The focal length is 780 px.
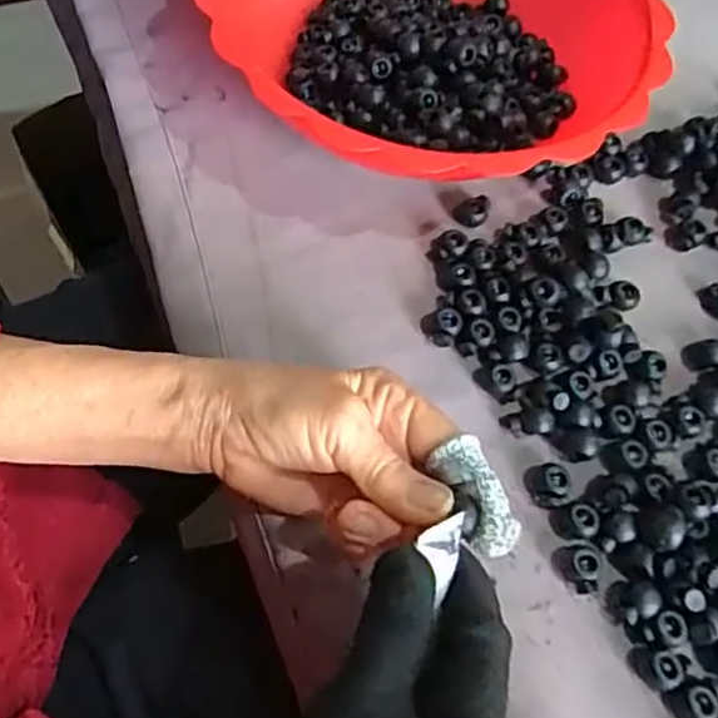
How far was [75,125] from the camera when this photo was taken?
0.844m

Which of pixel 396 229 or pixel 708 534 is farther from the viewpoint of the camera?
pixel 396 229

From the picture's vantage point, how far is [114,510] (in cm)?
42.9

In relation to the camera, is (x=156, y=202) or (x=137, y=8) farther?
(x=137, y=8)

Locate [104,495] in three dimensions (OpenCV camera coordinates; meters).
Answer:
(-0.144, 0.075, 0.425)

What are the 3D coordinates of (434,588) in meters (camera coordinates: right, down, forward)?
(0.022, 0.076, 0.284)

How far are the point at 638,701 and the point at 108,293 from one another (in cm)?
33.7

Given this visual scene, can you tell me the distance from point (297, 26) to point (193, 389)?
0.251 metres

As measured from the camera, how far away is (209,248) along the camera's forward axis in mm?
391

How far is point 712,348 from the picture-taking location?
422 millimetres

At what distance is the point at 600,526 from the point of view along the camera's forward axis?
1.219 feet

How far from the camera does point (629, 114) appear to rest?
1.287 ft

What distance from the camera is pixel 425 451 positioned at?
12.74 inches

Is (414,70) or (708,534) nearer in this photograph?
(708,534)

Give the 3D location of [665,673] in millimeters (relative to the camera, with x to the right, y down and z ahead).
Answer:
(115, 120, 349)

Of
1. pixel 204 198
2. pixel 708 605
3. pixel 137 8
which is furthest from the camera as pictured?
pixel 137 8

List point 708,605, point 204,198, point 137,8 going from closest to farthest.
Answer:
point 708,605 < point 204,198 < point 137,8

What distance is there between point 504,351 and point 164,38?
271mm

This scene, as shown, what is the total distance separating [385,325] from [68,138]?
0.626 meters

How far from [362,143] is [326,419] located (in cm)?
13.0

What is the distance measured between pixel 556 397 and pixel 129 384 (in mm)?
195

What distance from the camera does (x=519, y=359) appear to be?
39.2 centimetres

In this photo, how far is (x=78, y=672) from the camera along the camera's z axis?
384 mm
